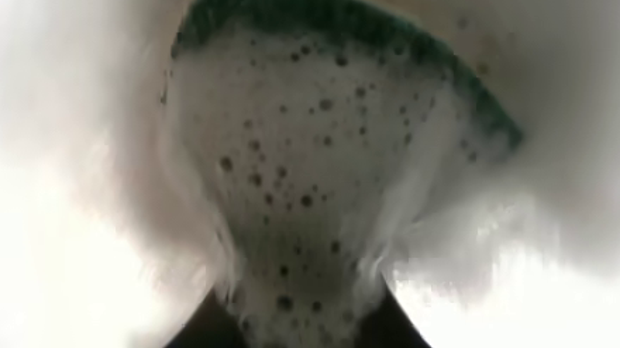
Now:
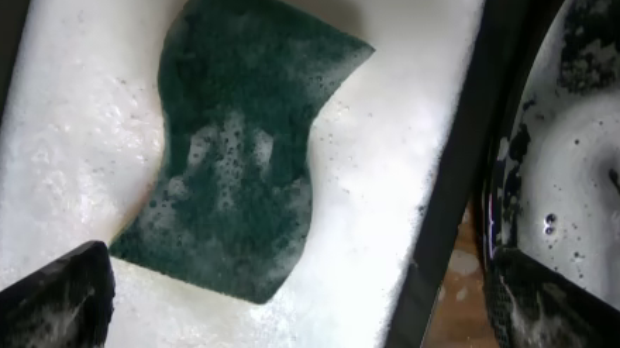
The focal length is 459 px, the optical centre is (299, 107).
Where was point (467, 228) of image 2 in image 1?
out of view
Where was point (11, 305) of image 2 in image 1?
on the gripper
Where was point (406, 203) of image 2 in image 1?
out of view
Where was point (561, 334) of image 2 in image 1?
on the gripper
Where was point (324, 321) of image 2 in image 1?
out of view
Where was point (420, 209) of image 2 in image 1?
out of view
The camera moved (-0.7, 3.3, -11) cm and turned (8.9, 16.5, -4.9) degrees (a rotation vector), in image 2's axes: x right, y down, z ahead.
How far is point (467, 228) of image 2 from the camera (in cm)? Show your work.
Match in image 1: out of view, so can't triangulate
Depth ≈ 23.3 cm
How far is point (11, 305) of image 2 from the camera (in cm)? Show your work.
Match in image 1: it moves with the camera, so can't triangulate
Depth ≈ 6.6 cm
